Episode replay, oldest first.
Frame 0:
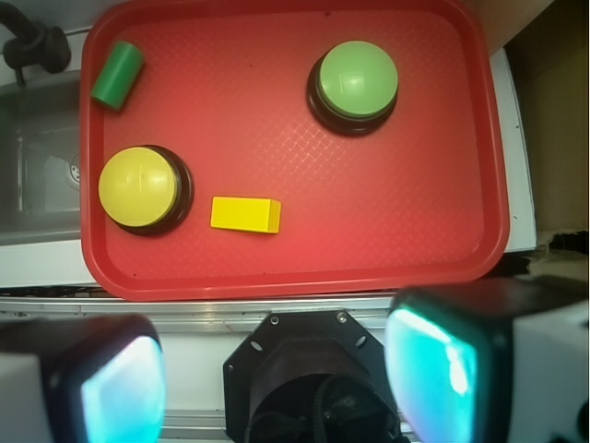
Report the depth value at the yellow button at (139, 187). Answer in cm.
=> 26.4 centimeters
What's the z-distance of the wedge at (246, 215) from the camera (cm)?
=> 27.8 centimeters
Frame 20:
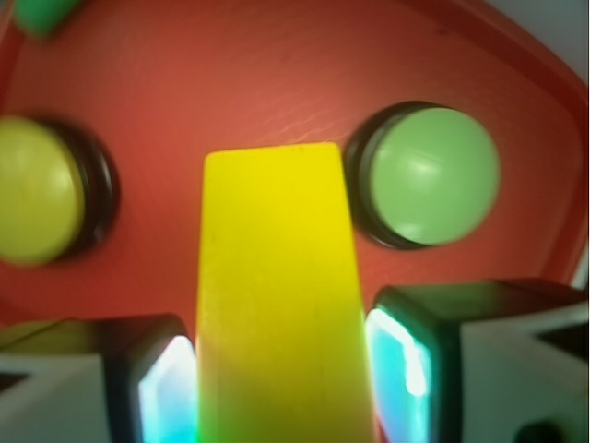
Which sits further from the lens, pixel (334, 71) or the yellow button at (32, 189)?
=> pixel (334, 71)
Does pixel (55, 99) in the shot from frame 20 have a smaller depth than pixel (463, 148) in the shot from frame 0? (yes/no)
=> yes
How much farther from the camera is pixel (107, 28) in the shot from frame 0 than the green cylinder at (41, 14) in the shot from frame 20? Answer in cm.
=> 14.5 centimeters
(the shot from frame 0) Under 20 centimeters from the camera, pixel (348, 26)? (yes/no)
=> no
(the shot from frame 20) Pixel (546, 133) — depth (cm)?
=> 18.8 centimeters
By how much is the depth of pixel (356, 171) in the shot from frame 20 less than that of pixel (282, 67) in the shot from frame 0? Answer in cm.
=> 13.9 centimeters
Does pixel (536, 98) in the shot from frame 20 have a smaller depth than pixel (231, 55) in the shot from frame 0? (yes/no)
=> yes
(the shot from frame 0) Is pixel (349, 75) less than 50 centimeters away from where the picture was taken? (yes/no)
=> yes
